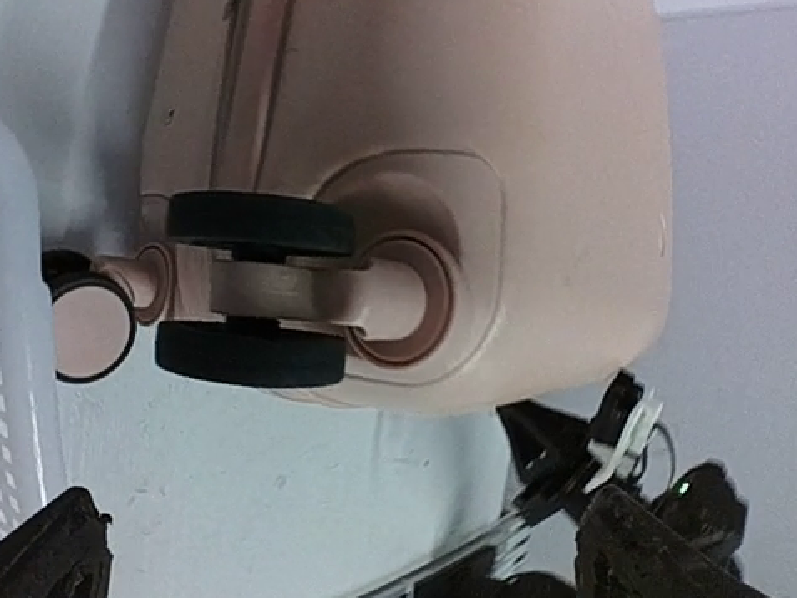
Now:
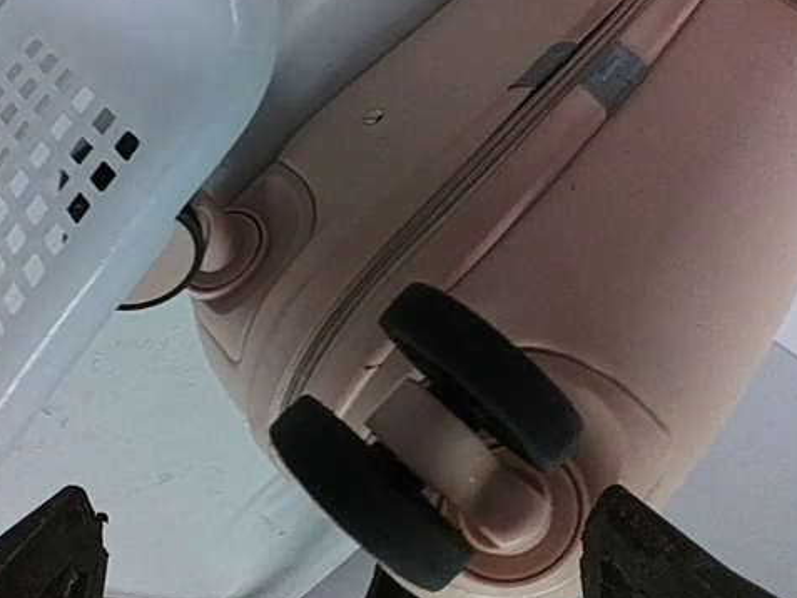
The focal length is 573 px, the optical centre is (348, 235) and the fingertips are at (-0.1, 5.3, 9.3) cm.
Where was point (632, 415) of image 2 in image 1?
[420, 162]
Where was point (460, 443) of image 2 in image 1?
[263, 276]
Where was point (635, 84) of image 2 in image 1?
out of view
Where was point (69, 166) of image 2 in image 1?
out of view
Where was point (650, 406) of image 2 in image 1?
[433, 146]
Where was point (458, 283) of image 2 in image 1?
[256, 175]
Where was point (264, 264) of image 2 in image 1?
[172, 269]
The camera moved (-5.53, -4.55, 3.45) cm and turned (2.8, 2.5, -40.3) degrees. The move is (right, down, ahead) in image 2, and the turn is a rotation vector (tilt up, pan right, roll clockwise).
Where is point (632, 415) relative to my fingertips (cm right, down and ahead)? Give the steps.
Same point in image 1: (420, 162)
Lens distortion: too large to triangulate
Depth: about 13.0 cm
Right of the camera: about 7.3 cm
Down from the camera: about 4.6 cm
From the fingertips = (right, down, depth) - fingertips = (7.3, 4.6, 13.0) - (-0.1, 5.3, 9.3) = (7.4, -0.7, 3.7) cm
Is that point where the fingertips would close? no
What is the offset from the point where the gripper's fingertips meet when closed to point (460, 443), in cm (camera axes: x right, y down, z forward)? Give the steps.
Same point in image 1: (263, 276)
Lens distortion: small
Corrected for the turn = (263, 276) rotated by (-2.8, -2.5, 40.3) degrees = (223, 228)
Disparity in x = 223 - 460 = -237 px
Pixels from centre = 223 - 348 = -125 px
Depth = (focal length * move right - pixels from centre * move ahead) / disparity = (573 * (-5.53) - (-125) * 3.45) / (-237) = (-3168.69 - (-431.25)) / (-237) = -2737.44 / (-237) = 11.6 cm
Right of the camera: about 2.4 cm
Down from the camera: about 4.5 cm
From the fingertips = (right, down, depth) - fingertips = (2.4, 4.5, 11.6) - (-0.1, 5.3, 9.3) = (2.5, -0.8, 2.3) cm
Is that point where the fingertips would close? no
